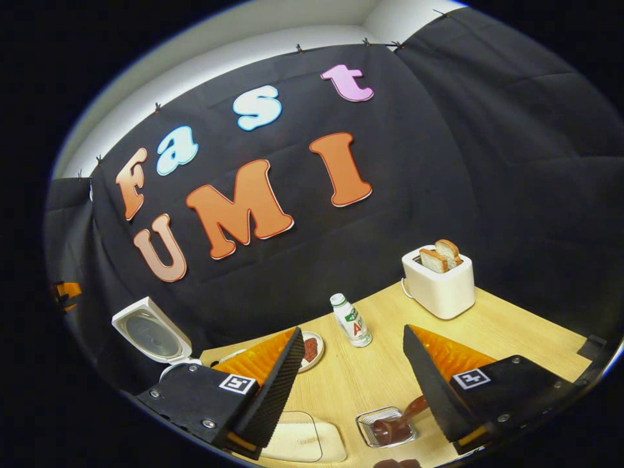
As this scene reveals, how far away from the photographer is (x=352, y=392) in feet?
1.04

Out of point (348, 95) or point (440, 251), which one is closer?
point (440, 251)

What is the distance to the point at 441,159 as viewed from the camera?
29.19 inches

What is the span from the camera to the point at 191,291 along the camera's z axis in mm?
800

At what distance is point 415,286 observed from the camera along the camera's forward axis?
0.52 metres

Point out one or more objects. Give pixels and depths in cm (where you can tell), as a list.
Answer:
- flat white container [301, 443]
- wire chopstick holder [380, 431]
- plate [320, 351]: 48.6 cm
- white toaster [441, 283]: 37.7 cm
- small bottle [351, 320]: 43.7 cm
- wooden table [516, 331]

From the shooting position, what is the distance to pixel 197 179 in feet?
2.34

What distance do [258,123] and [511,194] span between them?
1.06 m

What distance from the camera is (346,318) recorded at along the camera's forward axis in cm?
43.7

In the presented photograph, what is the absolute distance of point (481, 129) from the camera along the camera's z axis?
523 millimetres

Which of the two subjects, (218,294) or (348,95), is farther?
(218,294)

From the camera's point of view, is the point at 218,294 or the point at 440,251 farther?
the point at 218,294

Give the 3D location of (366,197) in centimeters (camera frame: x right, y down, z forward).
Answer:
(20.7, -16.1, 76.9)

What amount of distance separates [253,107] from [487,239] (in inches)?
49.37

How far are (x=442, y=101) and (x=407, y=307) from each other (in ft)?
3.35

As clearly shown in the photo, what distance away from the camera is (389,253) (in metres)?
0.82

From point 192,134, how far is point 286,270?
30.31 inches

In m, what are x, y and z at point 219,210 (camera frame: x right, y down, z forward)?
(-0.357, -0.099, 0.739)
